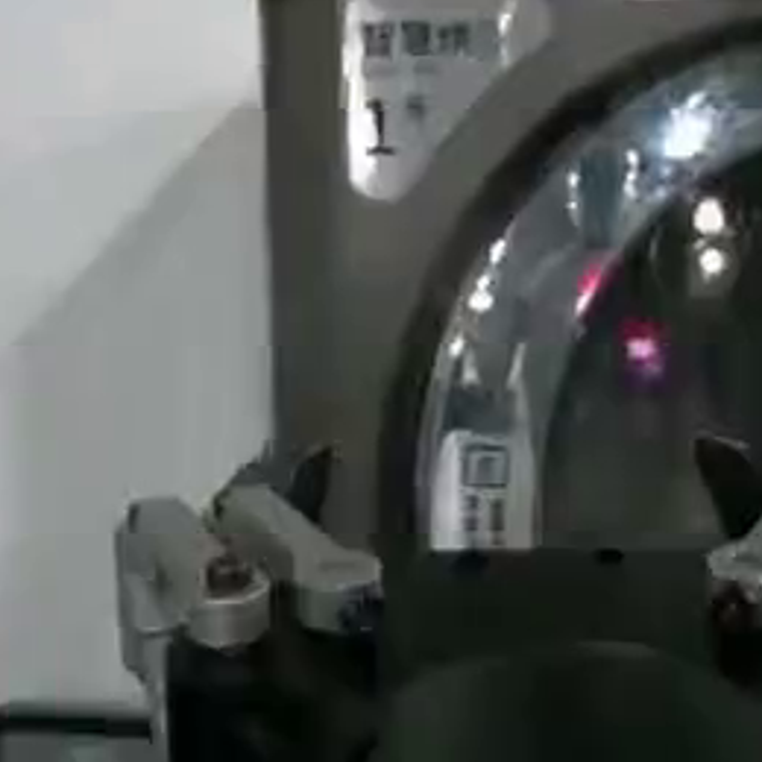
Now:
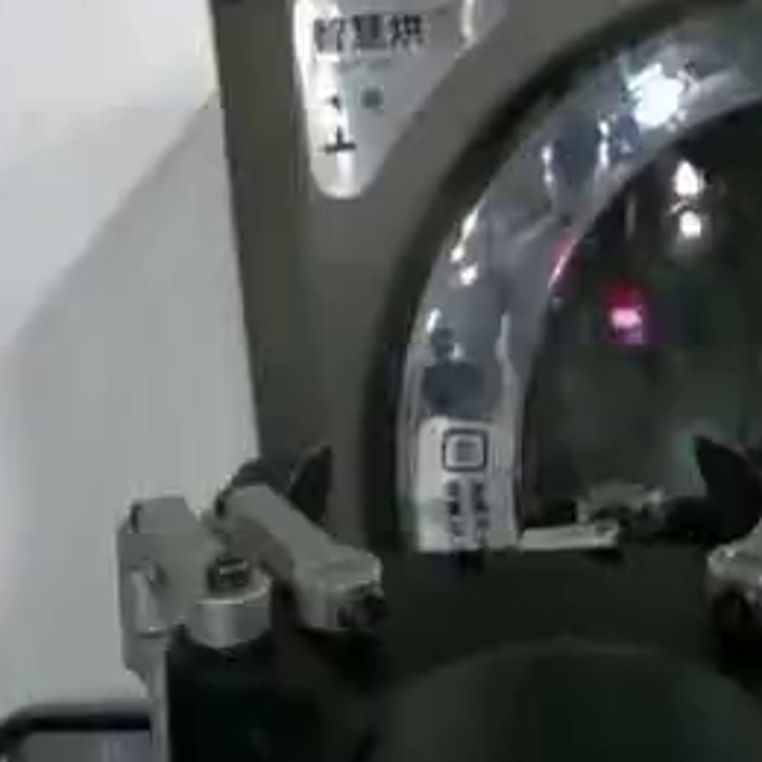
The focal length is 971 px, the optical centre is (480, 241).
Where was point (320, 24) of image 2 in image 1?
[370, 28]
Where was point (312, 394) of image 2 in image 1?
[330, 398]
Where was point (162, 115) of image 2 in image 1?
[191, 119]
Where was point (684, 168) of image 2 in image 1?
[708, 204]
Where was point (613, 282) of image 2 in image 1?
[635, 313]
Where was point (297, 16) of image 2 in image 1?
[348, 18]
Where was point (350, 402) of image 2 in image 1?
[368, 409]
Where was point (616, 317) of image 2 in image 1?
[636, 349]
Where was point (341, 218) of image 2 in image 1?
[376, 222]
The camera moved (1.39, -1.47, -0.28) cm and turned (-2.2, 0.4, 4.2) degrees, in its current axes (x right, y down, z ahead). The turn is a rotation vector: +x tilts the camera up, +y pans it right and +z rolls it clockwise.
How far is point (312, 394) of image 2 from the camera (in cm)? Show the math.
Match in image 1: (330, 398)
Lens distortion: small
With the camera's turn undone = (330, 398) rotated by (2.2, -0.4, -4.2) degrees = (334, 371)
Shift in y = 371 − 394 = -23 px
Pixels from centre = 371 − 241 = 130 px
Depth = (focal length × move down − pixels from centre × move ahead) ÷ shift = (971 × (-1.47) − 130 × (-0.28)) ÷ (-23) = (-1427.37 − (-36.4)) ÷ (-23) = -1390.97 ÷ (-23) = 60.5 cm
